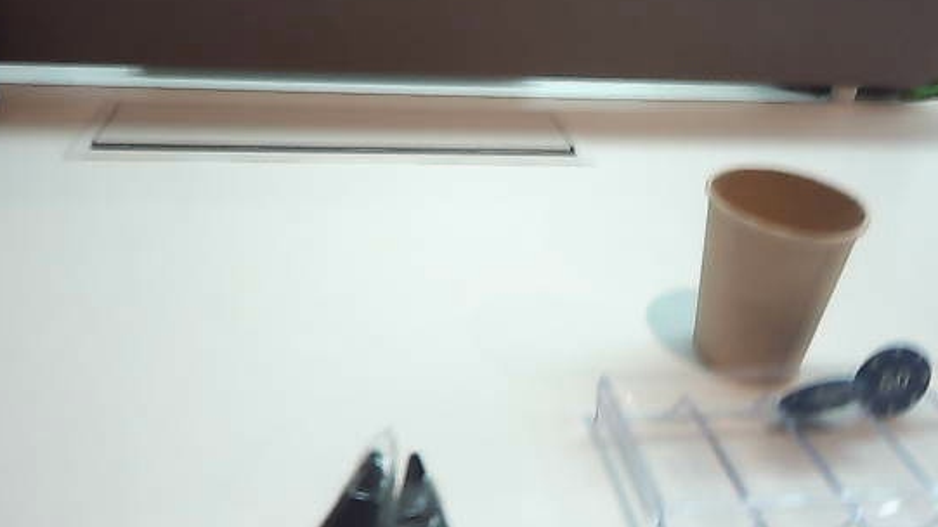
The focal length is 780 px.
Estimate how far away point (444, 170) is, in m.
0.59
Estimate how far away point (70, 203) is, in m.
0.51
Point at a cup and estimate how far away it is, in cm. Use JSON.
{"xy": [777, 274], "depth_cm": 35.6}
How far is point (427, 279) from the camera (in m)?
0.45
